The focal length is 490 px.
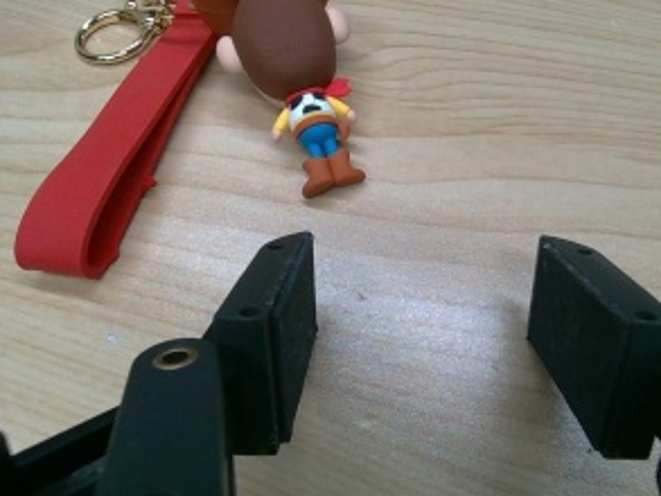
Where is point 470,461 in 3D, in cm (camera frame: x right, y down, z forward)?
(2.8, 4.2, 9.3)

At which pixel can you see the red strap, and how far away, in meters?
(111,165), 0.122 meters

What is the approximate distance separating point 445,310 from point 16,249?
9.5 cm

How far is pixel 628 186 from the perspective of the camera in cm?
12.2

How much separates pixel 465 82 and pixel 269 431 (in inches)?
4.63

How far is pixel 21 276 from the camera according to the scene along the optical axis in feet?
0.404

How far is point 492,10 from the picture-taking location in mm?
163

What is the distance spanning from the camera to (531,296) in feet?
0.324

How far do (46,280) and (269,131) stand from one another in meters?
0.066

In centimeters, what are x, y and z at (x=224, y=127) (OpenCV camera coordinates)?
(-2.9, -3.4, 14.3)

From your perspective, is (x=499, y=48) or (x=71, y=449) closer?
(x=71, y=449)

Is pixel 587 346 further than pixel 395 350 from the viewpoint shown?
No

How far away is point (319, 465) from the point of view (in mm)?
95

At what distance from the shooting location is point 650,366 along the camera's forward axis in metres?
0.062

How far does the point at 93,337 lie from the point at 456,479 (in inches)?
3.26

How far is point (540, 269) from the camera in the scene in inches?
3.47

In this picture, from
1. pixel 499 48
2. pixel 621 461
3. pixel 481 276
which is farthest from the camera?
pixel 499 48

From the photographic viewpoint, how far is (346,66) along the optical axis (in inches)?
6.01
